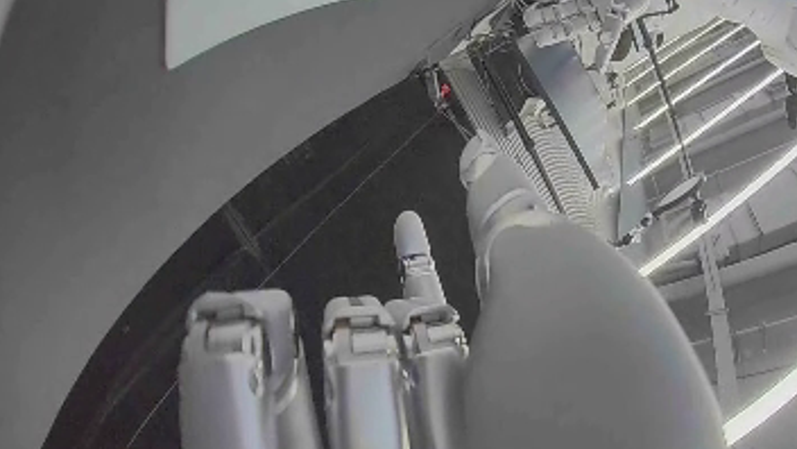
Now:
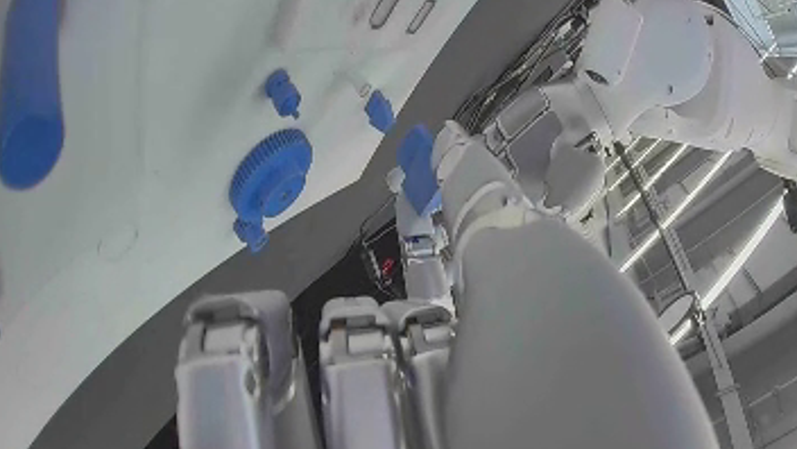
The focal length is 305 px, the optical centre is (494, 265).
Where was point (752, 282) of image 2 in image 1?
[755, 221]
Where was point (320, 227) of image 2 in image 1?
[416, 21]
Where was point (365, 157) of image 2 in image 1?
out of view
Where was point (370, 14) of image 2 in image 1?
out of view
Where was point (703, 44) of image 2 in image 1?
out of view
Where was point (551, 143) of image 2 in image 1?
out of view
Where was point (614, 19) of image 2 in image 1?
out of view
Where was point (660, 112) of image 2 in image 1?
out of view
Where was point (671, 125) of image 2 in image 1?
out of view
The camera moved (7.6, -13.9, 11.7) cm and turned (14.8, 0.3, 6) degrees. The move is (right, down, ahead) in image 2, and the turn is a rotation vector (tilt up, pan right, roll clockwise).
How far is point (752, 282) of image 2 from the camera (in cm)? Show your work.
In image 1: (755, 221)
Lens distortion: too large to triangulate
Depth ≈ 283.2 cm
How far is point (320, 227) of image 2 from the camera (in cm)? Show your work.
In image 1: (416, 21)
Lens distortion: too large to triangulate
Depth ≈ 35.9 cm
